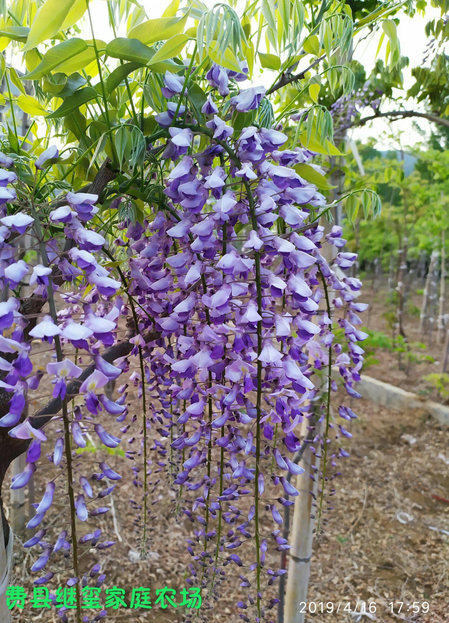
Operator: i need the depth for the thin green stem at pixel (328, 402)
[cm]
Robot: 93.9 centimetres.
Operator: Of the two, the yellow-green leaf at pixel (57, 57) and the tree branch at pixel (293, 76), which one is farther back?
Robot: The tree branch.
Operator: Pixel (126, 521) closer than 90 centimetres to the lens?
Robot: No.
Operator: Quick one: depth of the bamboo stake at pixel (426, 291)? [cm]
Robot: 400.2 centimetres.
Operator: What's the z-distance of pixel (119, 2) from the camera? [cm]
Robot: 74.6 centimetres.
